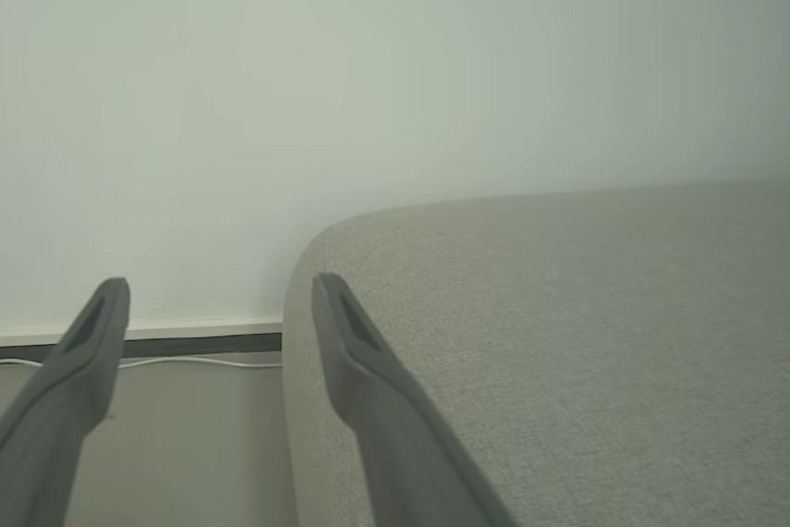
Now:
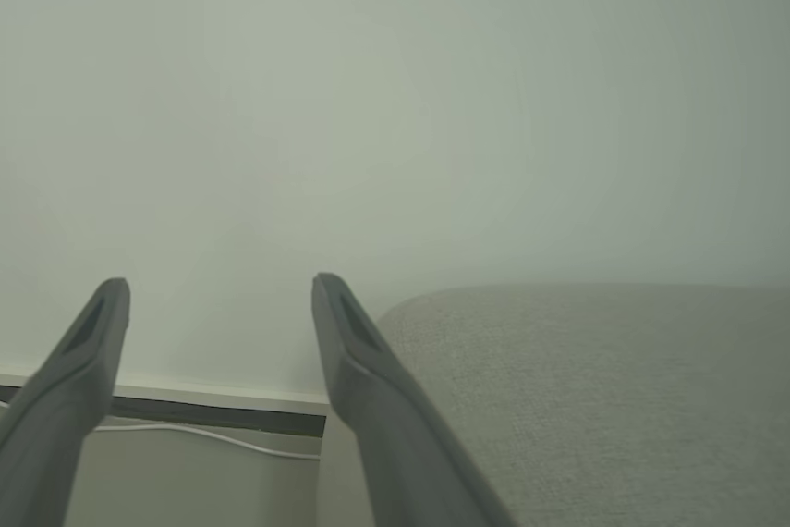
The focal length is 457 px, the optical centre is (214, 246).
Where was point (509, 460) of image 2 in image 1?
[373, 298]
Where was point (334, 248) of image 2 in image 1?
[275, 198]
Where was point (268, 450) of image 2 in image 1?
[243, 365]
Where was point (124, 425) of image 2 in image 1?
[127, 363]
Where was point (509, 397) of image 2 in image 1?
[377, 267]
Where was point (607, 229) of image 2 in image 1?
[468, 162]
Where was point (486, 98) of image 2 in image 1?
[369, 76]
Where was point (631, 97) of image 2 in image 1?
[469, 66]
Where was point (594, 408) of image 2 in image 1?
[422, 265]
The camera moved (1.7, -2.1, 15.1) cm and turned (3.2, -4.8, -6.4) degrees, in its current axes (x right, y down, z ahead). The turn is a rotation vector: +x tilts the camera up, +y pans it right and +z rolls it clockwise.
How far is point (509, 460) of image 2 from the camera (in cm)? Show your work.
In image 1: (373, 298)
Lens distortion: small
With the camera's turn undone = (373, 298) rotated by (-3.2, 4.8, 6.4) degrees = (410, 347)
Shift in y = 347 − 460 = -113 px
Pixels from centre = 347 − 246 = 101 px
Depth = (focal length × move down − pixels from centre × move ahead) ÷ shift = (457 × (-2.1) − 101 × 15.1) ÷ (-113) = (-959.7 − 1525.1) ÷ (-113) = -2484.8 ÷ (-113) = 22.0 cm
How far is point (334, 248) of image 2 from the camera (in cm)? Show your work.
In image 1: (275, 198)
Lens distortion: small
With the camera's turn undone = (275, 198) rotated by (-3.2, 4.8, 6.4) degrees = (318, 232)
Shift in x = 318 − 334 = -16 px
Pixels from centre = 318 − 214 = 104 px
Depth = (focal length × move right − pixels from centre × move ahead) ÷ shift = (457 × 1.7 − 104 × 15.1) ÷ (-16) = (776.9 − 1570.4) ÷ (-16) = -793.5 ÷ (-16) = 49.6 cm
